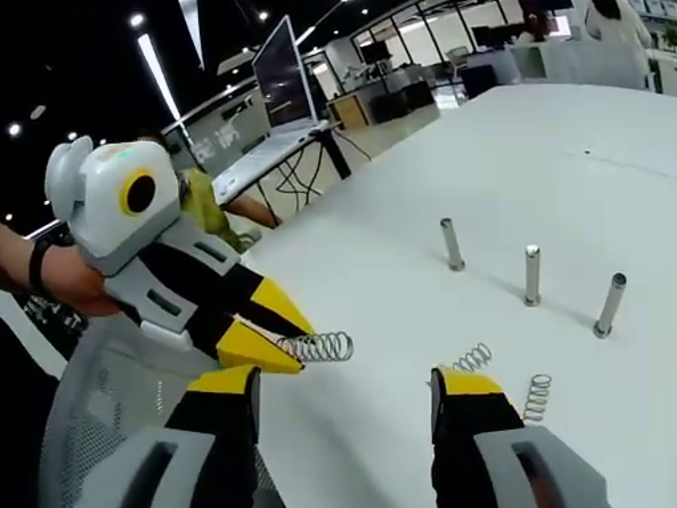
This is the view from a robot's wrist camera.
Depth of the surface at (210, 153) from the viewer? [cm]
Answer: 512.7 centimeters
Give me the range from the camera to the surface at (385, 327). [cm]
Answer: 26.4 centimeters
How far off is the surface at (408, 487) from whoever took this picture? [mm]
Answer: 136 millimeters
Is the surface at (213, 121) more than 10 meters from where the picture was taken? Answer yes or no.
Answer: no
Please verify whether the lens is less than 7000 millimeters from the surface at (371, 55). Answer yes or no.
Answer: yes
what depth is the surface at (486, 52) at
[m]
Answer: 3.141 meters
